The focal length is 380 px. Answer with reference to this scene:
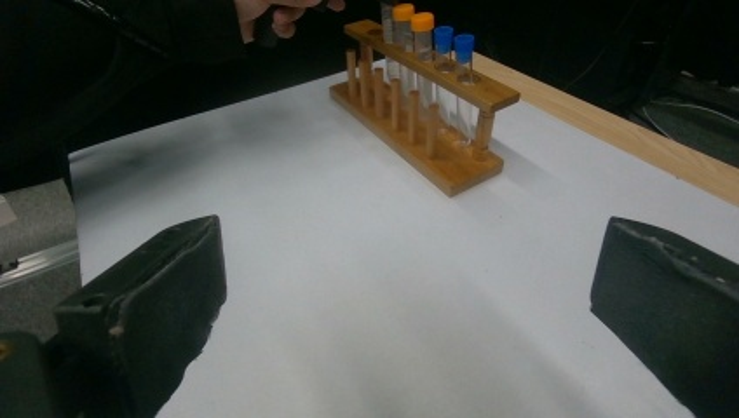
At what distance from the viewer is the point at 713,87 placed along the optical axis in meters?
1.67

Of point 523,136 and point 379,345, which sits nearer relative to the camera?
point 379,345

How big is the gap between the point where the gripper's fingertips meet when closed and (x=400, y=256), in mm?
196

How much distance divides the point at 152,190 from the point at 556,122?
44.6 cm

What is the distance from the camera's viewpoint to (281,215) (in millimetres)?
344

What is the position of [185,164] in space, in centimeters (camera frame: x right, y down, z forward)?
(-19.7, -4.9, 40.7)

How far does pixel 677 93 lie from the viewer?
5.429 feet

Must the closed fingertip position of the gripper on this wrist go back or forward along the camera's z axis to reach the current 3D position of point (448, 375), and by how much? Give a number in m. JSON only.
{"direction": "forward", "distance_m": 0.124}

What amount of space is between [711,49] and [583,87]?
77.6cm

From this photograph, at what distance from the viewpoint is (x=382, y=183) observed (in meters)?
0.37

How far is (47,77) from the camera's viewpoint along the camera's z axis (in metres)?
0.30

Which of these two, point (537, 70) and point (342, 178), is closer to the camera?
point (342, 178)

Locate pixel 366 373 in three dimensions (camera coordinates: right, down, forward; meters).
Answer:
(-0.001, 0.104, 0.239)

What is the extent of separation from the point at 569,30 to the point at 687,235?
4.161 ft

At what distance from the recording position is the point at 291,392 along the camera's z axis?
0.763ft

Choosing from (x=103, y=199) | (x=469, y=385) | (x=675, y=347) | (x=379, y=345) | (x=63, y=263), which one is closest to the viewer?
(x=675, y=347)

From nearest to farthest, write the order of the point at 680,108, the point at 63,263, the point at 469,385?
the point at 469,385, the point at 63,263, the point at 680,108

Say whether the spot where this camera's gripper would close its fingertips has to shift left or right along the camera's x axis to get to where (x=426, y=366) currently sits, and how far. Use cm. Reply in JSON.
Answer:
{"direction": "right", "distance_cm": 2.8}

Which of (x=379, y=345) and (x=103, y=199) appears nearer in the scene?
(x=379, y=345)

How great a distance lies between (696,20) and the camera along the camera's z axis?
1284 millimetres

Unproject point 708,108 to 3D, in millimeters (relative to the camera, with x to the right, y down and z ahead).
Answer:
(1410, -418, 1556)

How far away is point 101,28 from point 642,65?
167.0cm

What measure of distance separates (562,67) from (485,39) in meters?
0.31

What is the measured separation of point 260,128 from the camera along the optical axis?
45.3cm

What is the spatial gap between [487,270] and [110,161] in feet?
1.34

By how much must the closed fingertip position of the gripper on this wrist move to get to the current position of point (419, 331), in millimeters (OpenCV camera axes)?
(26, 75, 146)

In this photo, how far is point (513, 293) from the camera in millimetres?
277
